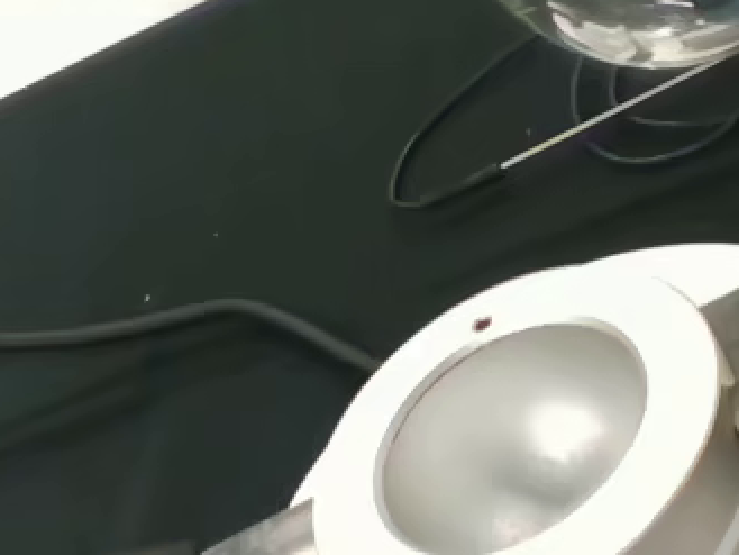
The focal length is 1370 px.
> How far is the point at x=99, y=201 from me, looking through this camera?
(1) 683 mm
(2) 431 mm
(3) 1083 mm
1
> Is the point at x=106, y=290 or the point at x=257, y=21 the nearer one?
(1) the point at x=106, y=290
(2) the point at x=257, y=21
1
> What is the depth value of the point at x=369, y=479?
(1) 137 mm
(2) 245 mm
2
